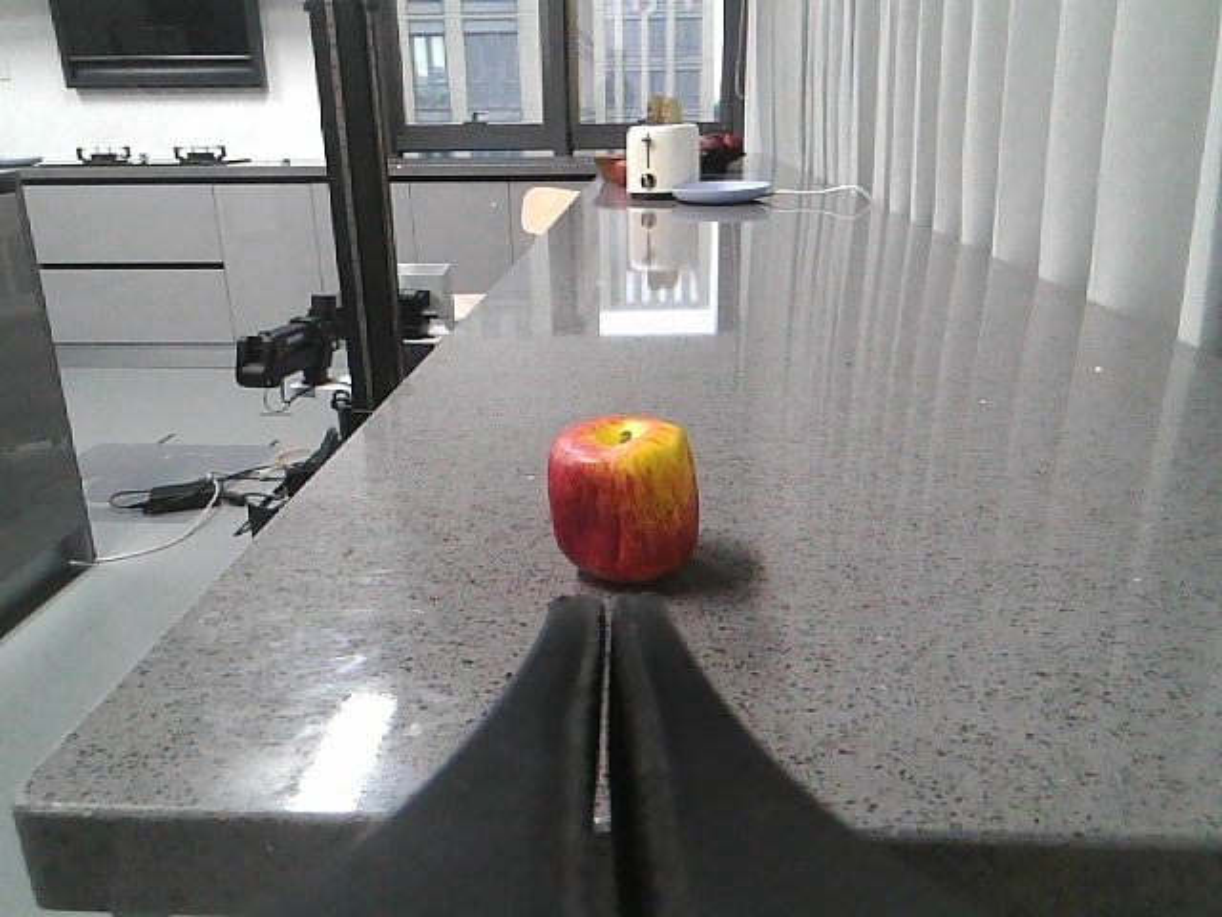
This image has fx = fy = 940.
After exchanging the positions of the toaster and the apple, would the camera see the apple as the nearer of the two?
no
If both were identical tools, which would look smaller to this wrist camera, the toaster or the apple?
the toaster
